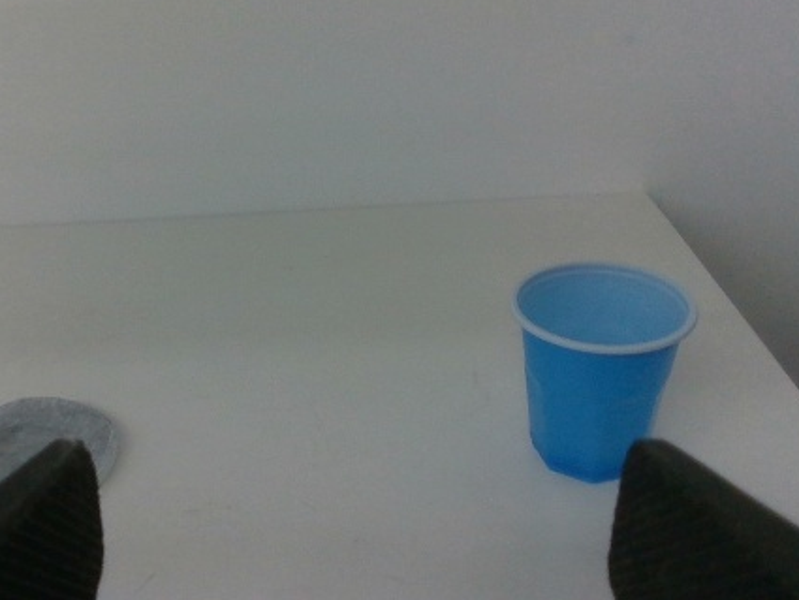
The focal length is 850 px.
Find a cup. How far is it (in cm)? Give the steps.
Position in the image: (606, 316)
Edge pixels: (541, 457), (623, 266)
Apparent span = √((623 - 541)² + (457 - 266)²) = 208 px
True span ≈ 8.8 cm
Depth = focal length · true span / apparent span = 850 · 8.8 / 208 = 36.0 cm
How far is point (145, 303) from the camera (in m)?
0.537
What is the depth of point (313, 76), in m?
0.596
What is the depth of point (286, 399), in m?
0.430
